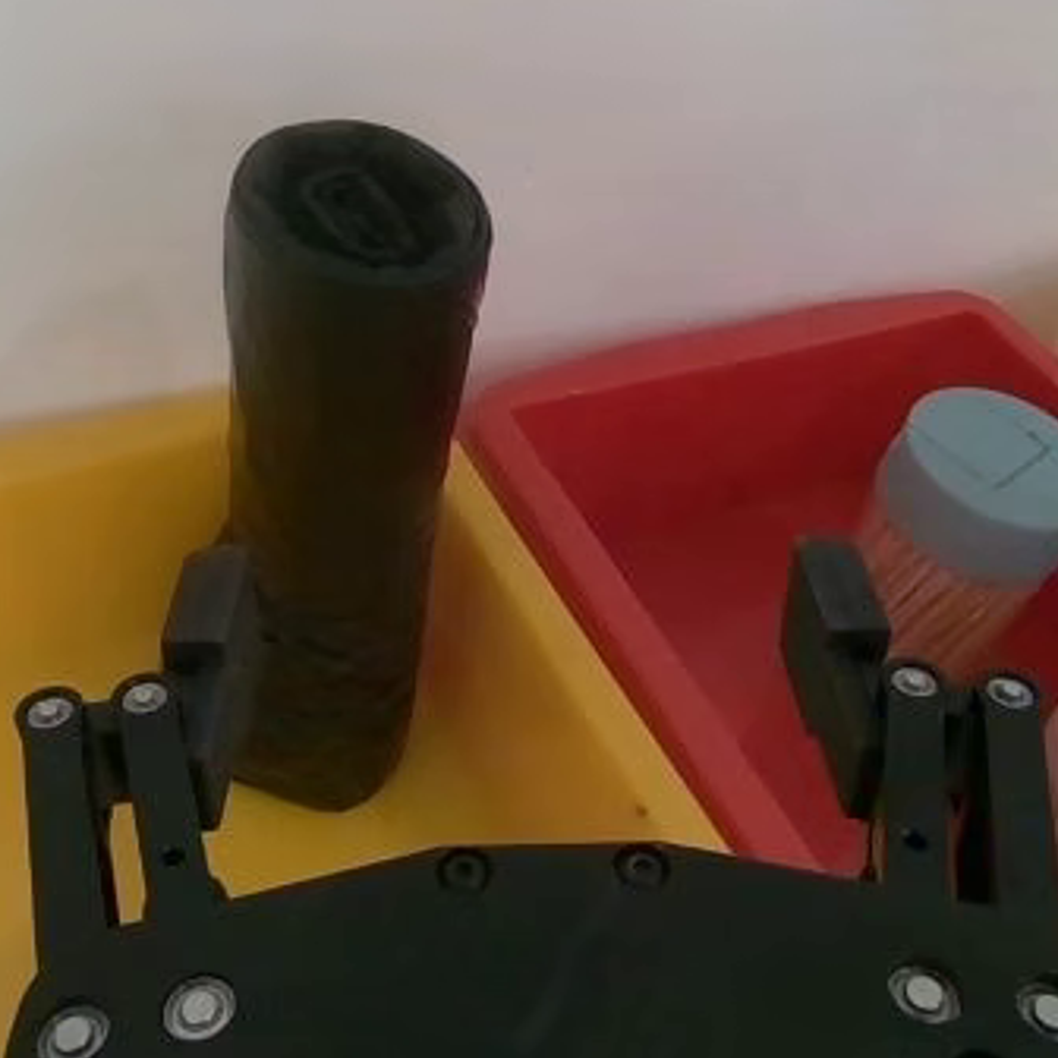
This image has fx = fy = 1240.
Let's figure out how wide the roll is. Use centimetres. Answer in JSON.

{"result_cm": 4.0}

